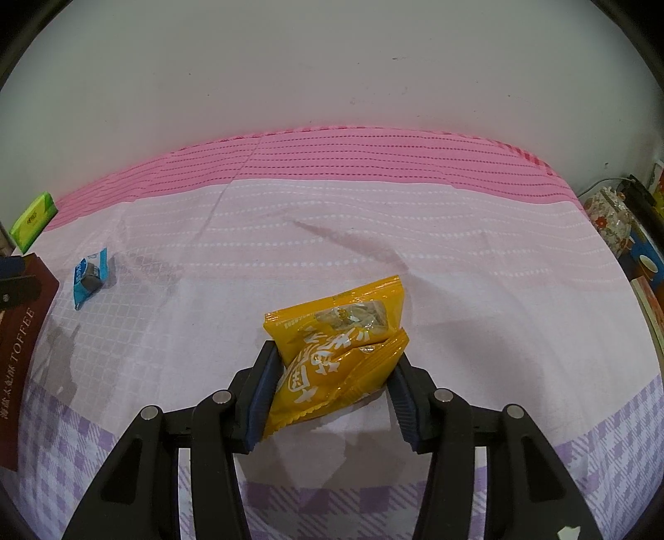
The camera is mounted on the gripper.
the surface at column 518, row 311 camera depth: 5.1 in.
depth at the surface at column 285, row 244: 6.8 in.
distance from camera to the surface at column 373, row 75: 10.3 in.
closer one (the surface at column 213, row 285, the surface at column 506, row 381): The surface at column 506, row 381.
depth reading for the surface at column 483, row 151: 10.9 in.
distance between the surface at column 393, row 273 and the surface at column 213, row 285: 4.5 in.
line length the surface at column 285, row 244 to the surface at column 518, row 311: 6.4 in.
the surface at column 393, row 273 depth from viewpoint: 6.0 in.
